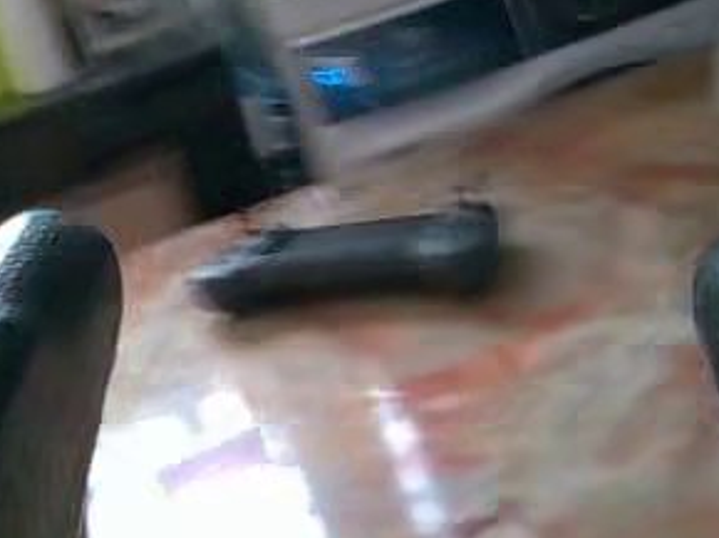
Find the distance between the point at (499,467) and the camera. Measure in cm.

45.3

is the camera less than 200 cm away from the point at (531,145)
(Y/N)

Y

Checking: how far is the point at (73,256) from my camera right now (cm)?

9.5

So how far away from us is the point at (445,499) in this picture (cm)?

44.3

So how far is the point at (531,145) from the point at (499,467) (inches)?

15.6

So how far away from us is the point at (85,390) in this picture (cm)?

9.1

